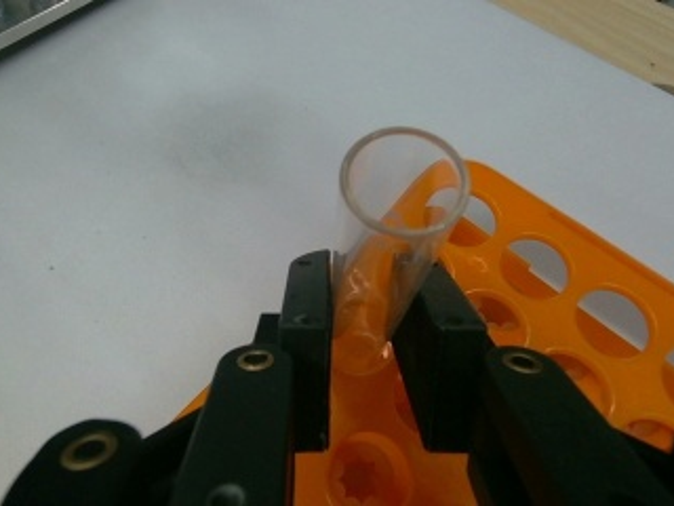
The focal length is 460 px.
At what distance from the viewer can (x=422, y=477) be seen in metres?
0.092

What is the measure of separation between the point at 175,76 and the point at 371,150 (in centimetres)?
18.6

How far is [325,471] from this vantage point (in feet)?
0.289

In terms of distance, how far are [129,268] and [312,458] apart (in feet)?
0.384

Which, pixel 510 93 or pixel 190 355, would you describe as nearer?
pixel 190 355

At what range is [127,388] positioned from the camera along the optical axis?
0.150m

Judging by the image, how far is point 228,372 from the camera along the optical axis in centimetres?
6.7

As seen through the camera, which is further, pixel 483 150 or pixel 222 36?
pixel 222 36

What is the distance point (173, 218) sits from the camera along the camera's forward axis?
7.10 inches

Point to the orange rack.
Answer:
(597, 304)

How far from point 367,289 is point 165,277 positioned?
4.64 inches

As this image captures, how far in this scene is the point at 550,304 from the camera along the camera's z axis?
0.384 ft

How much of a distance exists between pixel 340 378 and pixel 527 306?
5.4cm

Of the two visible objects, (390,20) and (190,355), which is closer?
(190,355)

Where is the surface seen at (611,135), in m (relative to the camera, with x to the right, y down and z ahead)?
(0.120, -0.051, 0.205)

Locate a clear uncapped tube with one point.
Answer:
(386, 247)

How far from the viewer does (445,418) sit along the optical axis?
0.077 metres

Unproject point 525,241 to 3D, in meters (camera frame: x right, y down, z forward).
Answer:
(0.054, -0.003, 0.135)

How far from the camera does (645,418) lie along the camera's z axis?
106 mm
